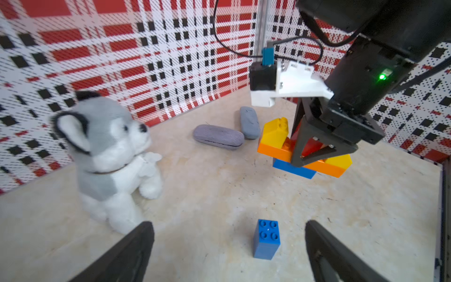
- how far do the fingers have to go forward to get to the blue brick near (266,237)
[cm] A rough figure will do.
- 9 cm.
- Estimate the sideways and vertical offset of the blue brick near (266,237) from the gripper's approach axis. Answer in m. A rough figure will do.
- Right: 0.06 m, then down: 0.14 m.
